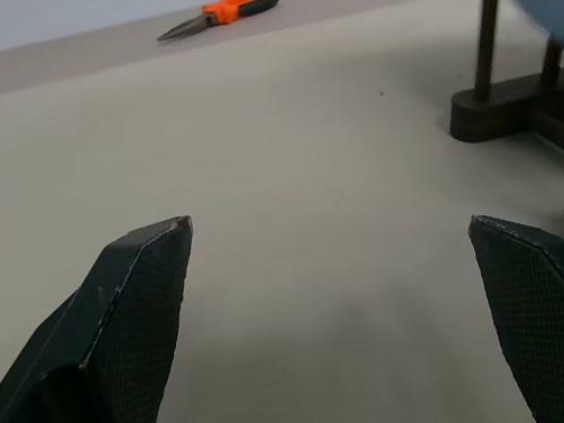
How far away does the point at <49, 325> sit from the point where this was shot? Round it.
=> 0.06 metres.
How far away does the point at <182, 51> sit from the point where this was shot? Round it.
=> 0.41 metres.
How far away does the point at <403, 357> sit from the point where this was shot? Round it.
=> 0.12 metres.
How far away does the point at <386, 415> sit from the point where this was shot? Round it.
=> 0.11 metres.
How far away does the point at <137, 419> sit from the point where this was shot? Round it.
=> 0.07 metres.
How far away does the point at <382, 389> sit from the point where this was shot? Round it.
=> 0.11 metres.
